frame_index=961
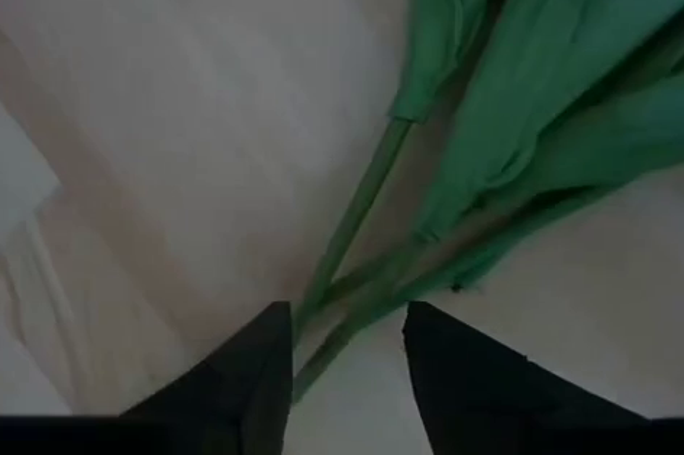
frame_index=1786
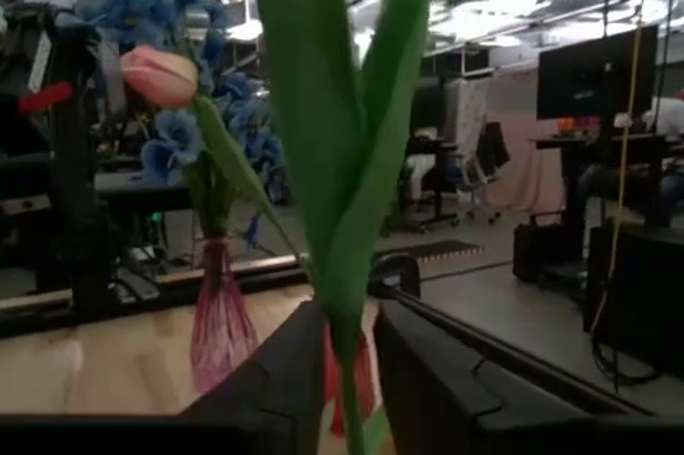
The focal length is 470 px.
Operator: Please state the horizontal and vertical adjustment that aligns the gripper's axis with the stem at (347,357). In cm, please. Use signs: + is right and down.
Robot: [-0.1, 1.0]
